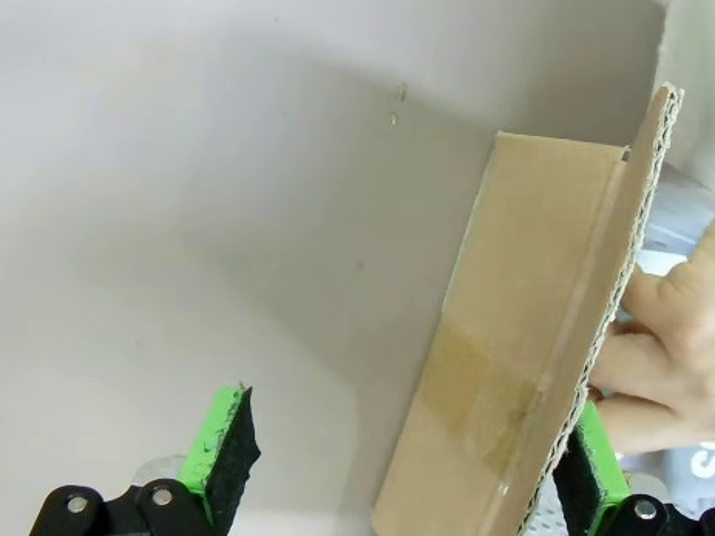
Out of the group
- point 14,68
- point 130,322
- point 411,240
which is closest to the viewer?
point 14,68

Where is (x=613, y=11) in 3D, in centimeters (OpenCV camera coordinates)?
(16.4, -16.6, 31.0)

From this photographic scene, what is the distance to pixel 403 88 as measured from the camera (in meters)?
0.28

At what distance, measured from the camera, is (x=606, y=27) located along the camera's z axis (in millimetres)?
311

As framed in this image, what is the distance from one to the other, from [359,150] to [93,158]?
0.423 feet

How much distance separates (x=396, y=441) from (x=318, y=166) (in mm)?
171

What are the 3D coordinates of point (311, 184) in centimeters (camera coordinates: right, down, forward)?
(-2.3, -4.1, 27.3)

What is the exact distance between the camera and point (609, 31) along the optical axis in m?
0.31

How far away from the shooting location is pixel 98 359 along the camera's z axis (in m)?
0.26

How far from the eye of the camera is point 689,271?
0.18 m

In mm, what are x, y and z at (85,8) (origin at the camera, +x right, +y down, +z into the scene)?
(-123, -117, 215)

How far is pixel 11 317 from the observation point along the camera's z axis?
0.23 m

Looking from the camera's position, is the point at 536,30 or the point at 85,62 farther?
the point at 536,30

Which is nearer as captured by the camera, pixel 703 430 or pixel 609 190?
pixel 703 430

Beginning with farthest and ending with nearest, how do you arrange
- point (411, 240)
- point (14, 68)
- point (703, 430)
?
point (411, 240) > point (14, 68) > point (703, 430)

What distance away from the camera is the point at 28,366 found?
9.58 inches

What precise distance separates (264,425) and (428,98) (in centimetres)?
19.6

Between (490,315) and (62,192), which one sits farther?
(490,315)

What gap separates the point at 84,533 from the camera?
81mm

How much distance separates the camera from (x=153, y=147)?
0.796 ft

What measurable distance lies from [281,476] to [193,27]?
0.24m

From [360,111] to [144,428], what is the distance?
0.20m

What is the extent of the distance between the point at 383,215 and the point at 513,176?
0.231ft
